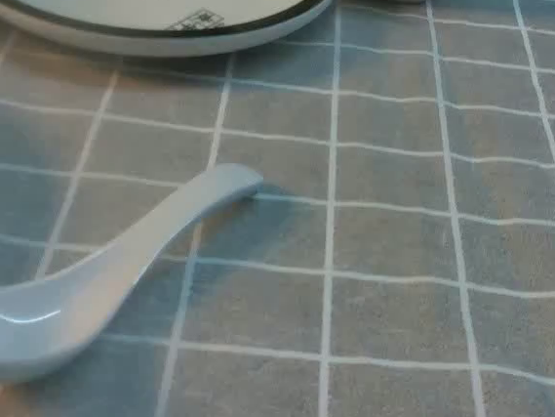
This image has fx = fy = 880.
Along the viewing axis, the spot at (86, 22) lies beyond the spot at (494, 390) by 0.12 m.
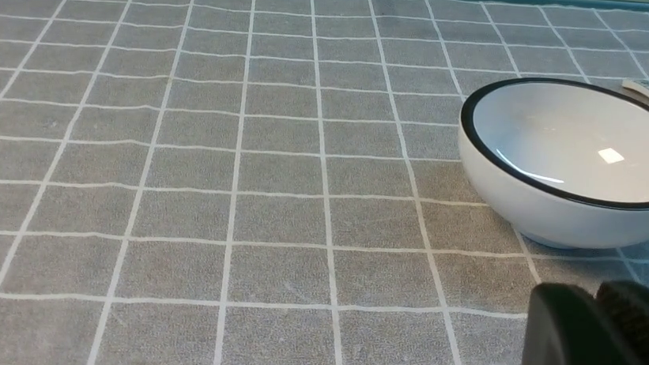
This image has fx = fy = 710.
Along the viewing axis, the spot at (226, 63) lies beyond the spot at (639, 189) by 0.13 m.
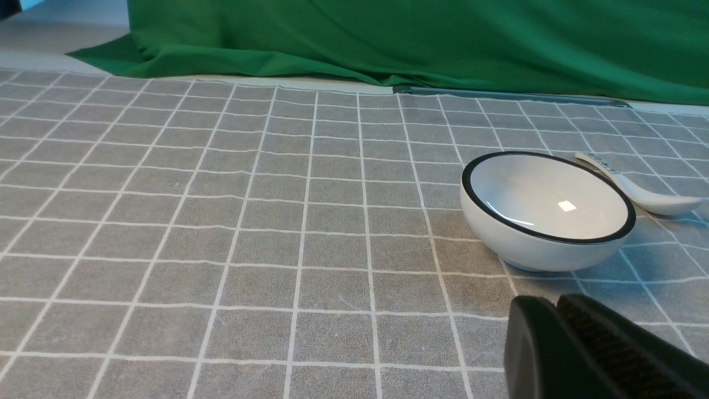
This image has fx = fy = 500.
Along the viewing axis, the spot at (665, 162) lies beyond the spot at (364, 279) by 0.18 m.
